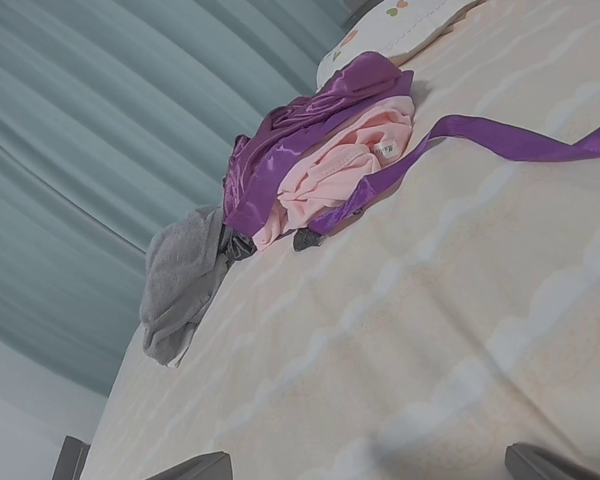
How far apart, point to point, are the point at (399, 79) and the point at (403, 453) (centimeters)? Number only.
31.9
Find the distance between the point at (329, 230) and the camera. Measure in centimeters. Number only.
25.8
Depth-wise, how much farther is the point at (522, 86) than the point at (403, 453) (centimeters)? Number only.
8.3
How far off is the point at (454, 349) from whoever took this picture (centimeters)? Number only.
10.1
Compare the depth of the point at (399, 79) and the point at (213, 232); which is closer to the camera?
point at (399, 79)
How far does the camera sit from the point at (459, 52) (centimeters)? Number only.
31.6
